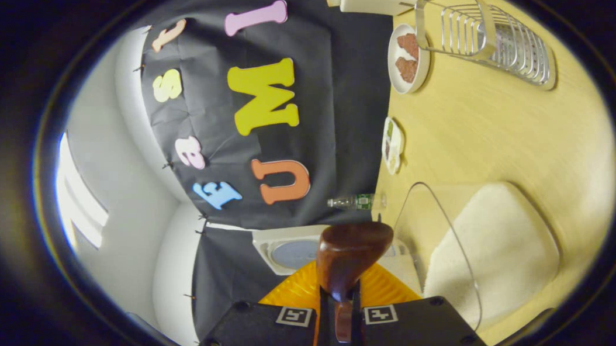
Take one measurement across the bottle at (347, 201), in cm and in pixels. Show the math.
Real size ≈ 21.2 cm
Endpoints: (327, 201), (385, 201)
Apparent size = 385 − 327 = 58 px
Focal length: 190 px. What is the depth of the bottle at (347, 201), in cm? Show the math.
Depth = focal length × real size / apparent size = 190 × 21.2 / 58 = 69.4 cm
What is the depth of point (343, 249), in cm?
6.9
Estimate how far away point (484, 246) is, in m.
0.152
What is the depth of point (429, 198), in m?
0.352
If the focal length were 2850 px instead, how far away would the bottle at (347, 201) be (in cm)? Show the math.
Depth = focal length × real size / apparent size = 2850 × 21.2 / 58 = 1041.7 cm
